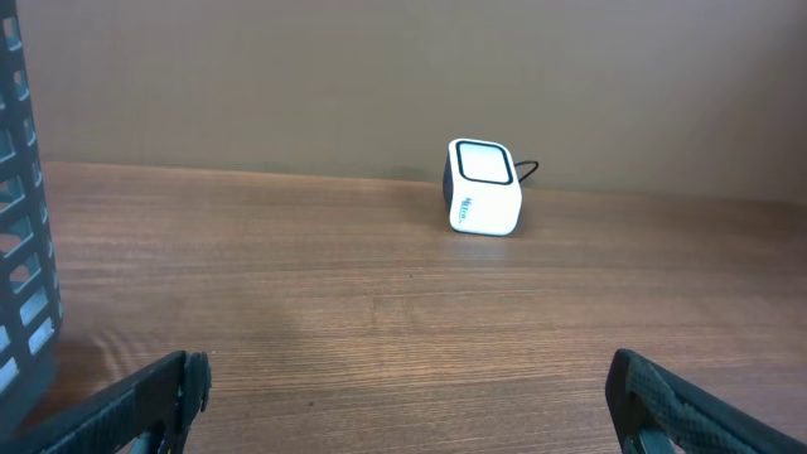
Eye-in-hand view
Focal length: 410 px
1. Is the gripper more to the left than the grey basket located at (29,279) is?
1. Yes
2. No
2. No
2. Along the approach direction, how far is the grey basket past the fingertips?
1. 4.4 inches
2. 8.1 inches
1. 4.4 inches
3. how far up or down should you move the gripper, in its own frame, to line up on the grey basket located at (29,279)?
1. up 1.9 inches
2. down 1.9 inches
2. down 1.9 inches
